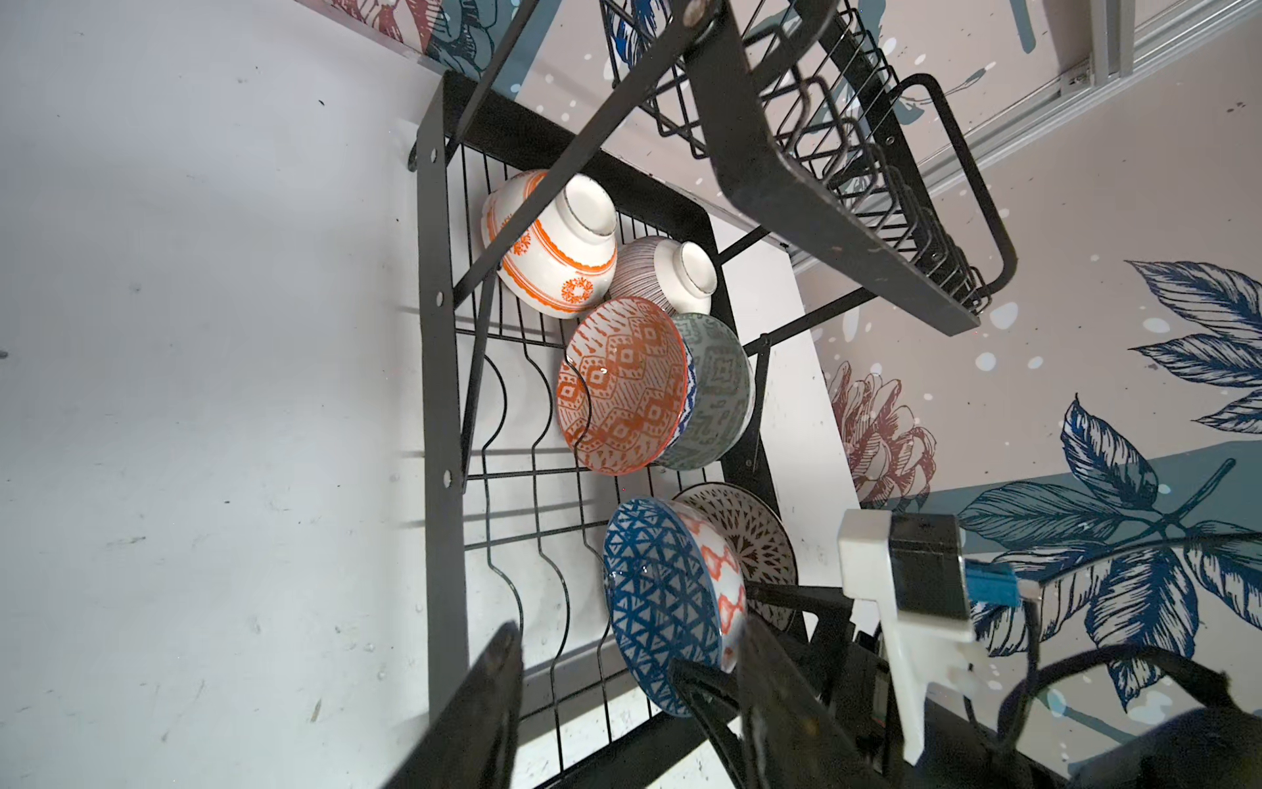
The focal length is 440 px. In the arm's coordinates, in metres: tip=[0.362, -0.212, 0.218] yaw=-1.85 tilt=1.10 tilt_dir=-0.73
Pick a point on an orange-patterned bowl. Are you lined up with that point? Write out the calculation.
Orange-patterned bowl: at (624, 365)
Spot straight below the gripper: (368, 634)
Gap right in the image ~ 0.132 m
Gap up in the image ~ 0.176 m
Image right, in the arm's axes = (cos(yaw), sin(yaw)) = (cos(-1.85), sin(-1.85)) = (-0.276, -0.961)
Image up, in the arm's axes = (-sin(yaw), cos(yaw)) = (0.961, -0.276)
Move = gap right * image right + gap up * image up = 0.132 * (-0.276, -0.961) + 0.176 * (0.961, -0.276) = (0.133, -0.175) m
New position = tip + move = (0.362, -0.212) + (0.133, -0.175) = (0.495, -0.387) m
Length of the move = sqrt(0.133**2 + (-0.175)**2) = 0.220 m
Lined up (within 0.02 m)? 0.220 >= 0.02, so no
